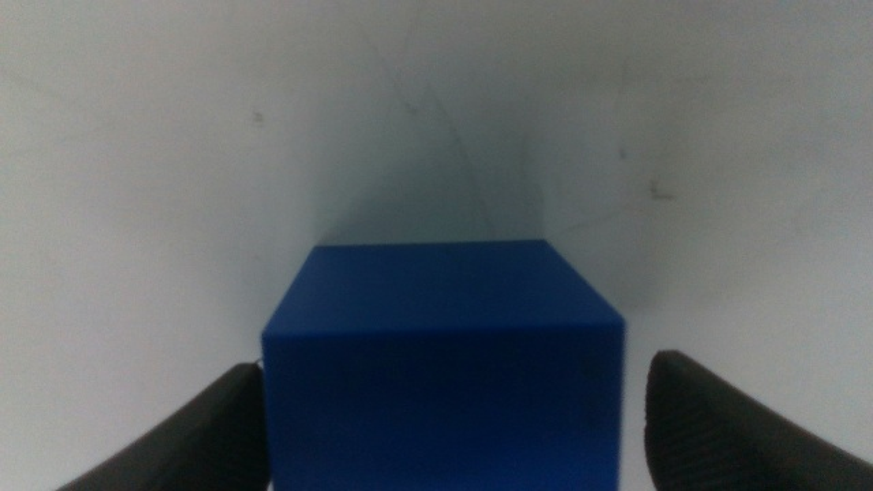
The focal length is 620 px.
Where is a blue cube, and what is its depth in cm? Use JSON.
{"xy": [444, 345], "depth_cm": 9.8}
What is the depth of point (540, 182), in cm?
13.2
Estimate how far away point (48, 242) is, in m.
0.132
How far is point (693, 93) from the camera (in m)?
0.128
